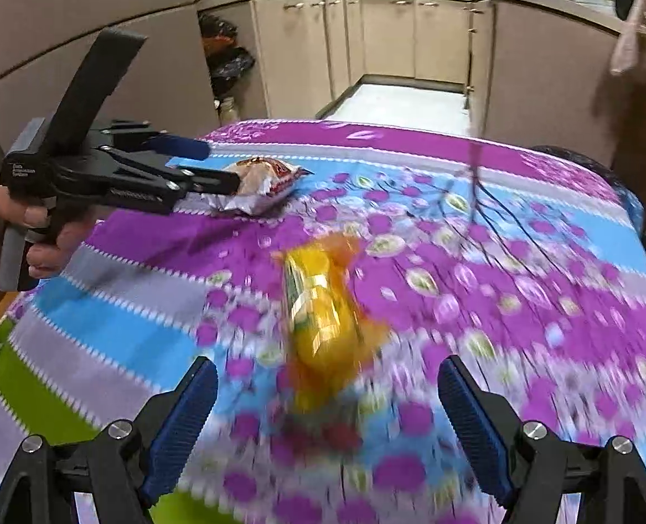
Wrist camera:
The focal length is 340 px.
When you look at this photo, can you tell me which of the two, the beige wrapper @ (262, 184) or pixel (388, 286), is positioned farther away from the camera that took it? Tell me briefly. Comparing pixel (388, 286) and the beige wrapper @ (262, 184), the more distant object is the beige wrapper @ (262, 184).
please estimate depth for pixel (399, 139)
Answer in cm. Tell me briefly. Pixel (399, 139) lies at roughly 40.4 cm from the camera.
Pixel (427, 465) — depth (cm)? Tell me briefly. Pixel (427, 465) is at a depth of 14.5 cm.
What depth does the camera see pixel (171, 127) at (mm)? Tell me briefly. Seen from the camera, pixel (171, 127) lies at a depth of 723 mm.
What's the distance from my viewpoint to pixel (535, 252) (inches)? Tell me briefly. Looking through the camera, pixel (535, 252) is about 9.6 in away.
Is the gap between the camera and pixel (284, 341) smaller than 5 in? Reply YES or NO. NO.
